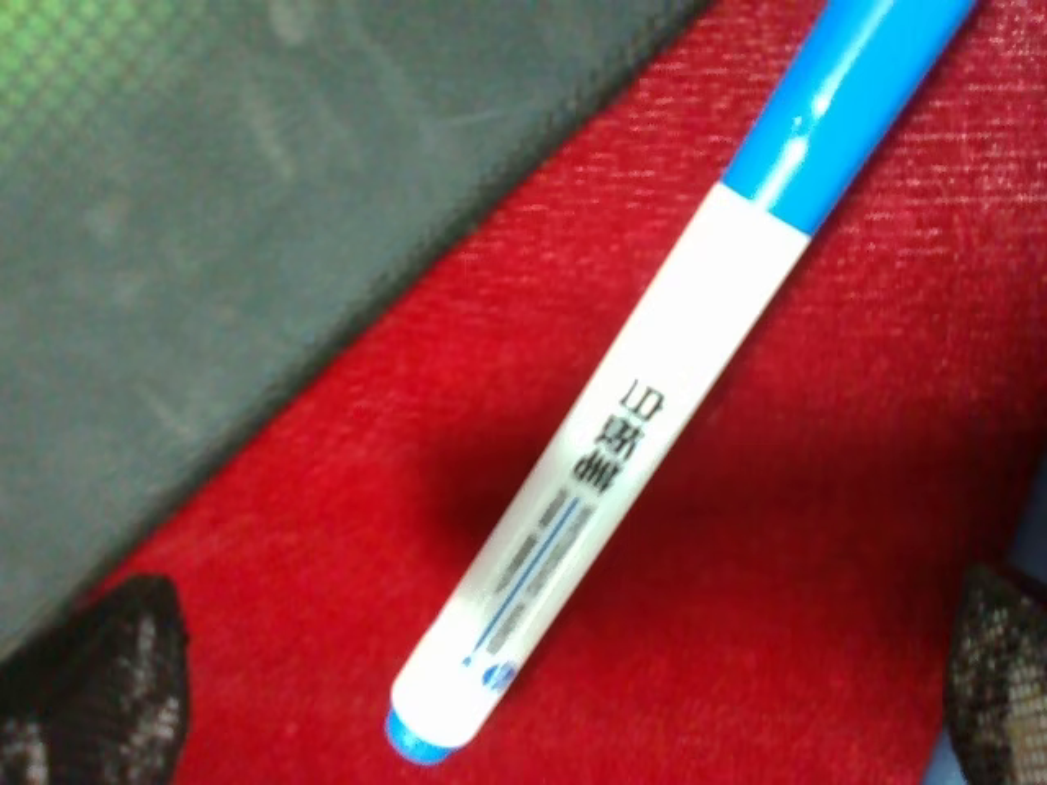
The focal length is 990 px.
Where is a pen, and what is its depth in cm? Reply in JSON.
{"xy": [871, 49], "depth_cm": 12.6}
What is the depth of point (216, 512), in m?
0.170
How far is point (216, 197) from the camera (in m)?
0.149
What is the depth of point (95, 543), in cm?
17.1
